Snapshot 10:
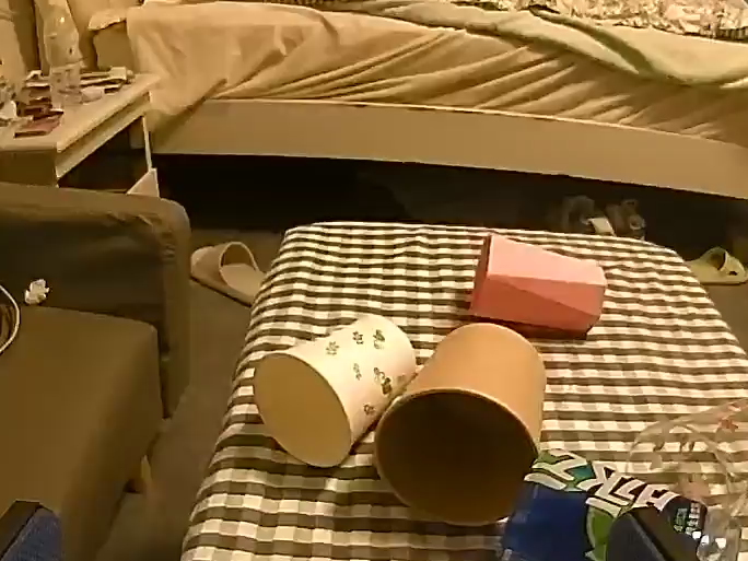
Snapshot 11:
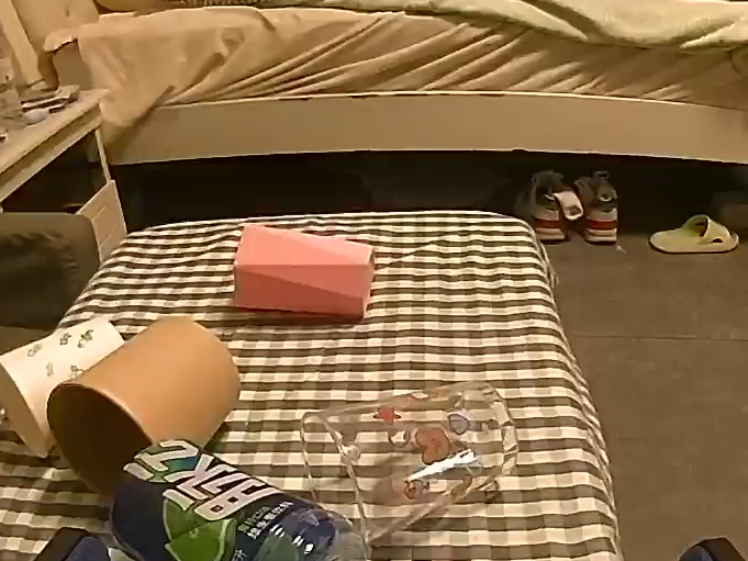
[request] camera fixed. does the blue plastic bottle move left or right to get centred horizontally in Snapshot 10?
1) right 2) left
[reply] 2
